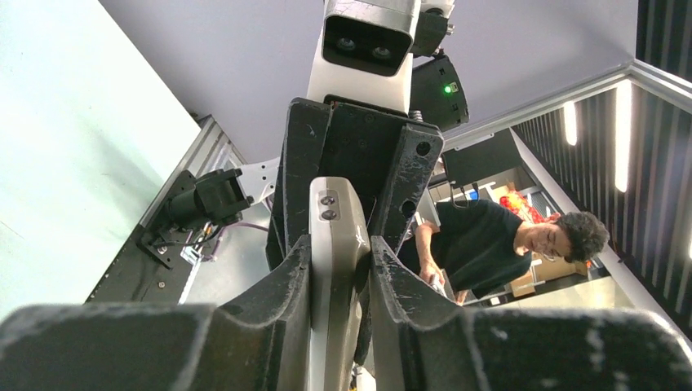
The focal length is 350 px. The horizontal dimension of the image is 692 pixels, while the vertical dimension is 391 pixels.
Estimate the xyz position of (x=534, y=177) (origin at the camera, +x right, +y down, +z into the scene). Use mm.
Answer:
(2364, -239, 4435)

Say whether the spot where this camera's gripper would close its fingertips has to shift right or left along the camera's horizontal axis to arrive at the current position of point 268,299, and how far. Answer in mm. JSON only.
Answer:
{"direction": "left", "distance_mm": 17}

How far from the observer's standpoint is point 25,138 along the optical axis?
425 mm

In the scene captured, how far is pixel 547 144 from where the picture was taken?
14.252 ft

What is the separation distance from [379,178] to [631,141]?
3.551 metres

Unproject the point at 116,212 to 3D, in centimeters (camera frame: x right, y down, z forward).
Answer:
(-33.7, 2.4, 50.5)

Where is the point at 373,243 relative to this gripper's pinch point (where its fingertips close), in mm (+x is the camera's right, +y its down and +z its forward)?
(11, -1, -18)

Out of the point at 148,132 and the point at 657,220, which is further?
the point at 657,220

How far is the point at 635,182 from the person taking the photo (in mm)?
2998

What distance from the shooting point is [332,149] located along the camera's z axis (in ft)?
0.639

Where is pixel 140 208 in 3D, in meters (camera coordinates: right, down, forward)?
(-0.327, 0.019, 0.549)

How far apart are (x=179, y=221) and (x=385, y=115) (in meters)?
0.507

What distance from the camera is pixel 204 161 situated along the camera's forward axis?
743 mm

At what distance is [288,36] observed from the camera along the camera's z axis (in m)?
0.714

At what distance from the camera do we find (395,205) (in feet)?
0.612

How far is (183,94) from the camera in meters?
0.785

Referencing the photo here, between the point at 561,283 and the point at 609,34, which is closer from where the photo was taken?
the point at 609,34

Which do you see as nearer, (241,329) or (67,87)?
(241,329)

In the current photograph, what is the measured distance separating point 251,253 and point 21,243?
1.437 feet

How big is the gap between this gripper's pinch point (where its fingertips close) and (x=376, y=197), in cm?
5.8

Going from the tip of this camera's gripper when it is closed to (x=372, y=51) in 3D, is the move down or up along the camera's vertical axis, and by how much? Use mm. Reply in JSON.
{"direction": "up", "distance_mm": 92}

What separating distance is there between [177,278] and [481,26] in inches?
29.44

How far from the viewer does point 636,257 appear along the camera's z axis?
338.8 centimetres

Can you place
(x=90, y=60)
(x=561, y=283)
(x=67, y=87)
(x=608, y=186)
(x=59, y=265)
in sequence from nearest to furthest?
(x=59, y=265) < (x=67, y=87) < (x=90, y=60) < (x=608, y=186) < (x=561, y=283)

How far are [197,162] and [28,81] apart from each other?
0.987 ft

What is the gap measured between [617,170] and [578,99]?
305.4cm

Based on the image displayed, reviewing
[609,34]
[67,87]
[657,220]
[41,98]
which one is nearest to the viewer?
[41,98]
